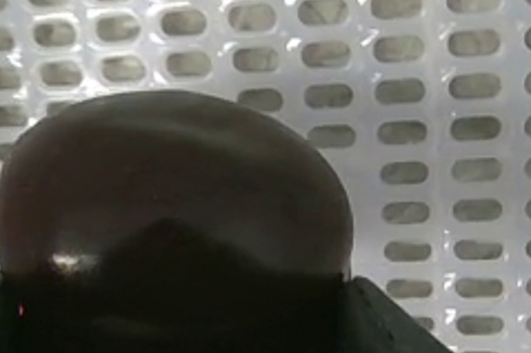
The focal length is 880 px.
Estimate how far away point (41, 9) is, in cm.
20.6
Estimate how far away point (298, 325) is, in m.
0.133
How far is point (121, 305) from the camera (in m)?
0.127
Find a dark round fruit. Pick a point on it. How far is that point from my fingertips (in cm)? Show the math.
Where the fingertips would meet: pixel (174, 297), depth: about 14.9 cm
Dark round fruit: pixel (176, 232), depth: about 12.7 cm
Forward = object depth - fingertip depth = 12.7 - 14.9 = -2.2 cm
Right of the fingertips: about 0.1 cm
Down from the fingertips: about -1.2 cm
Distance = sqrt(forward^2 + right^2 + down^2) = sqrt((-2.2)^2 + 0.1^2 + (-1.2)^2) = 2.5 cm
